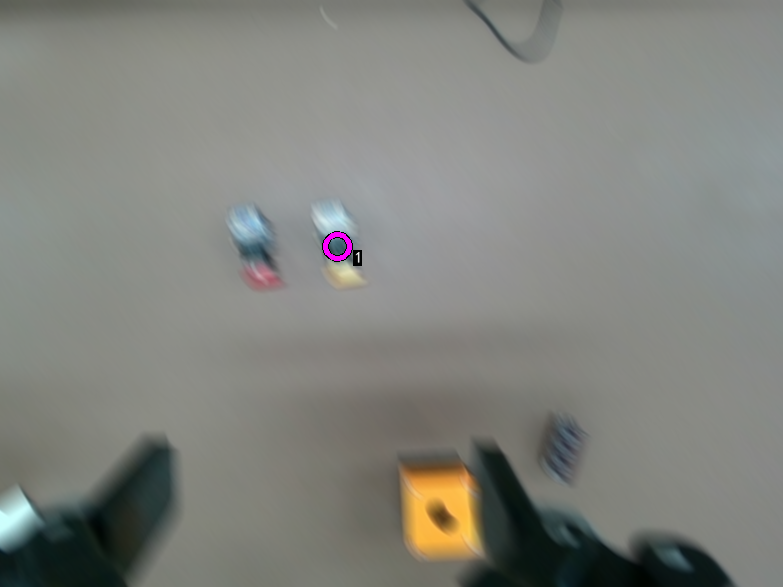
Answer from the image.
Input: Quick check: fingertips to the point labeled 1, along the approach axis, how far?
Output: 16.1 in.
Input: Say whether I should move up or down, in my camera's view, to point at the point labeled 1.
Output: Up.
